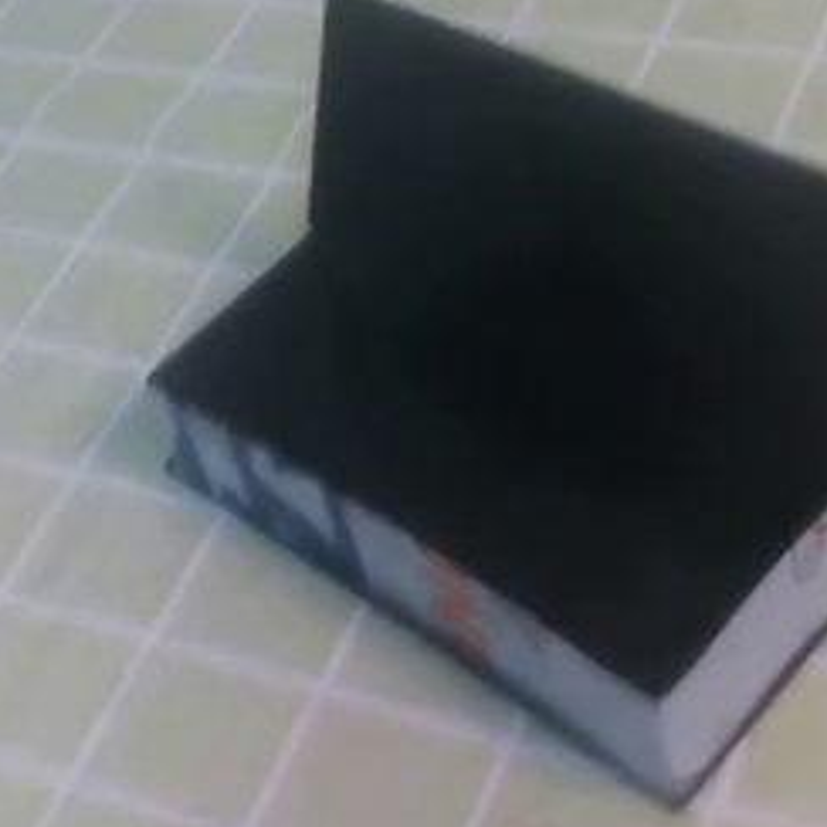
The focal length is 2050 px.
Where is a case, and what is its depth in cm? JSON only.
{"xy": [564, 405], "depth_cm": 48.3}
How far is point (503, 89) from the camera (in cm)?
47.4
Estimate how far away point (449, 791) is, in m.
0.458
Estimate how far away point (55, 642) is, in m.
0.516
